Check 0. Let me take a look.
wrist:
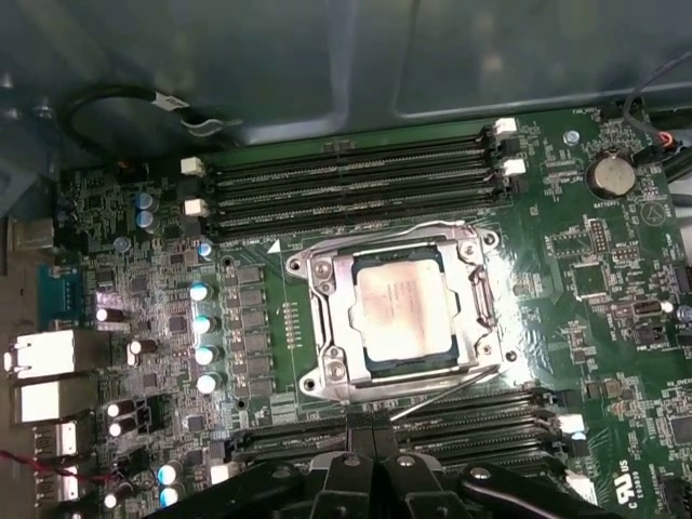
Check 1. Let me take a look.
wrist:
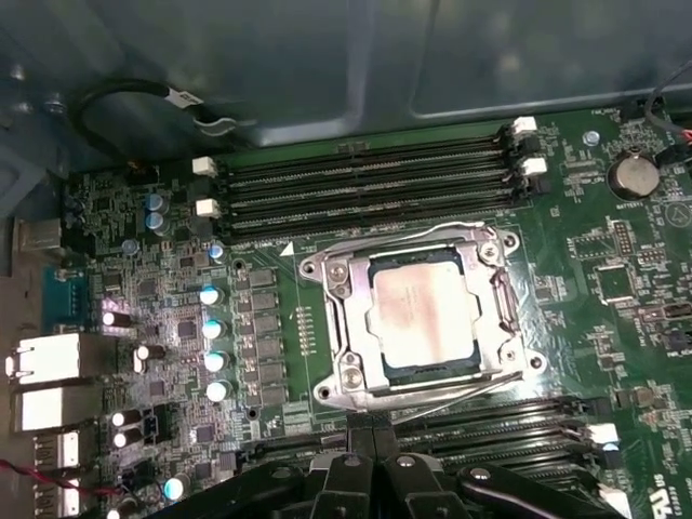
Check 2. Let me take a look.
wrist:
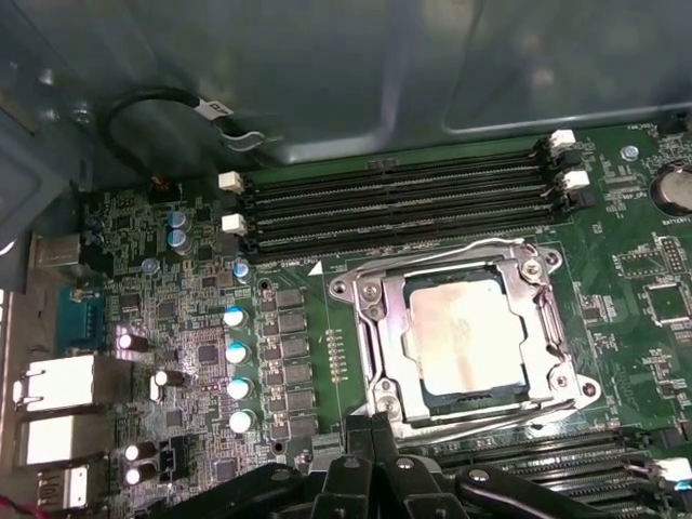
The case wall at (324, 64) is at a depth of 0.153 meters.
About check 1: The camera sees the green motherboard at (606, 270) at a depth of 0.201 meters.
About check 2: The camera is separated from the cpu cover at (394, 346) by 0.175 meters.
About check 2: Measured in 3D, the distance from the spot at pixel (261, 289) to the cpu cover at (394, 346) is 0.062 meters.
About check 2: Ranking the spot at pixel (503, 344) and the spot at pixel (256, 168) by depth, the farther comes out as the spot at pixel (256, 168).
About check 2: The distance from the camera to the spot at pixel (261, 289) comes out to 0.188 meters.
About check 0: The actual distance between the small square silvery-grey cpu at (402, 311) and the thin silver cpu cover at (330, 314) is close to 0.033 meters.
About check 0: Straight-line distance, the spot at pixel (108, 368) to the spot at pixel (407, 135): 0.182 meters.
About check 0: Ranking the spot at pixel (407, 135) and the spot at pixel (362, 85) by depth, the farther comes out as the spot at pixel (407, 135).
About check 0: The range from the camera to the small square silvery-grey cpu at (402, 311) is 0.196 meters.
